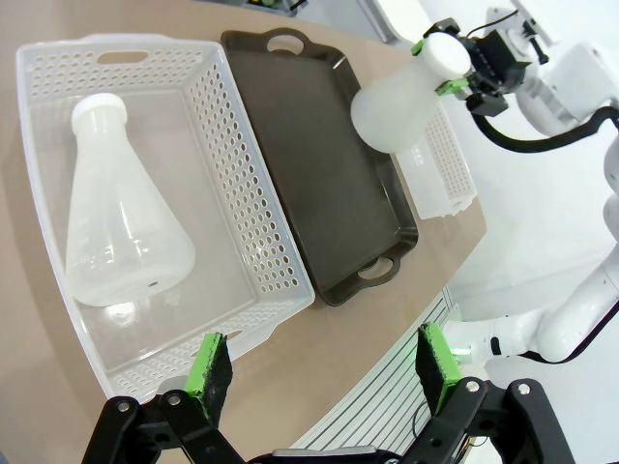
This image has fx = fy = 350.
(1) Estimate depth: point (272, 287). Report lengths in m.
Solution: 0.367 m
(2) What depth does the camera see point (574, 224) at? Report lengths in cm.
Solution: 126.6 cm
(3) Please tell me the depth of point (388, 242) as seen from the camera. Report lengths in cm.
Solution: 57.9 cm
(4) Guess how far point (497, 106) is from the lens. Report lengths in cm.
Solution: 35.0 cm
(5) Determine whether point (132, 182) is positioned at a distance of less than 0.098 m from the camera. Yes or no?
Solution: No
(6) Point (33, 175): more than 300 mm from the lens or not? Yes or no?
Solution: No
